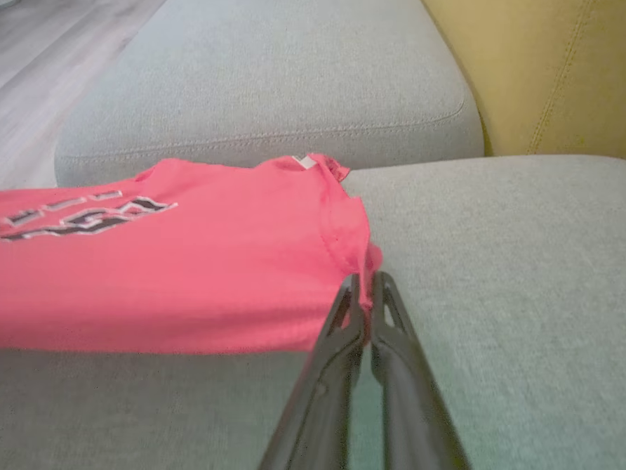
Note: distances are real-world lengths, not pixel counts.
Input: How distant is point (617, 88) from point (321, 79)? Roughly is fine.
Output: 32 centimetres.
Input: Is distance camera to point (321, 79) smaller than 29 centimetres?
Output: No.
Input: Point (473, 243) or point (231, 75): which one is farther away from the camera?
Output: Point (231, 75).
Input: What's the depth of point (107, 154) in this frame? Roughly is fine.
Output: 45 centimetres.
Input: What's the z-distance of point (617, 88) from the camera? Roughly is fine.
Output: 31 centimetres.
Input: Please estimate how far point (107, 154) lies from point (588, 67). Roughly is fine.
Output: 53 centimetres.
